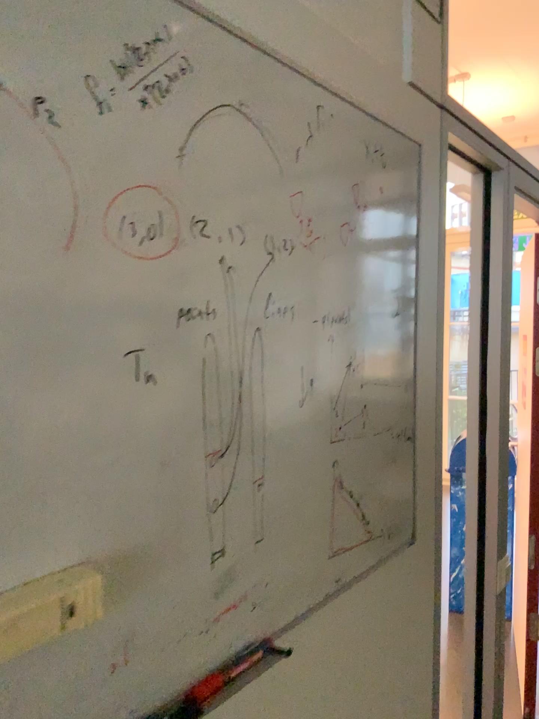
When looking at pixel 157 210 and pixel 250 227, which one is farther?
pixel 250 227

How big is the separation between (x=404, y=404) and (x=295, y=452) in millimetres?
348

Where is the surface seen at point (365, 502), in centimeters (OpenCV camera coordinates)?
(16, 25, 99)

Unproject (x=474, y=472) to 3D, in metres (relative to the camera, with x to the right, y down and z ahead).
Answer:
(0.56, 0.33, 1.63)

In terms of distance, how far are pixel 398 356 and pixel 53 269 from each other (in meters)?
0.70

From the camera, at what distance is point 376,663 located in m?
1.07

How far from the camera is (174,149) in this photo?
0.62m

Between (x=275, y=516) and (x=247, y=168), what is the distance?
442 mm

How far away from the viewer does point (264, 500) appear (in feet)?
2.51

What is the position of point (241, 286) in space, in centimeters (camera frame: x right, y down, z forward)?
(-3, -8, 71)

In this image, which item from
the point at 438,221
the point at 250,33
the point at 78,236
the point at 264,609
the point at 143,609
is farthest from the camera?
the point at 438,221

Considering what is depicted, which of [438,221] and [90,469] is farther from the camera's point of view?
[438,221]

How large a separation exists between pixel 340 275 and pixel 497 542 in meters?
1.10

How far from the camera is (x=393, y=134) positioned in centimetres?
104

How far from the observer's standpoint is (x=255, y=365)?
0.74 metres

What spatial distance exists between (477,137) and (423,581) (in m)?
1.04

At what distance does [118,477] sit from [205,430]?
13 centimetres

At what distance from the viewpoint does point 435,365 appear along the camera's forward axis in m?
1.22

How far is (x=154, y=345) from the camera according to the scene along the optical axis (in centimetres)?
61

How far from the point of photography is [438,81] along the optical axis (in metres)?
1.32

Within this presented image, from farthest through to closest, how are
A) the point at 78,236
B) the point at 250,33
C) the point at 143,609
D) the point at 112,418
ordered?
the point at 250,33 → the point at 143,609 → the point at 112,418 → the point at 78,236

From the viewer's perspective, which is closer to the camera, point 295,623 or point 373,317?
point 295,623

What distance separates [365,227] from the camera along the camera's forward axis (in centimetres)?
96
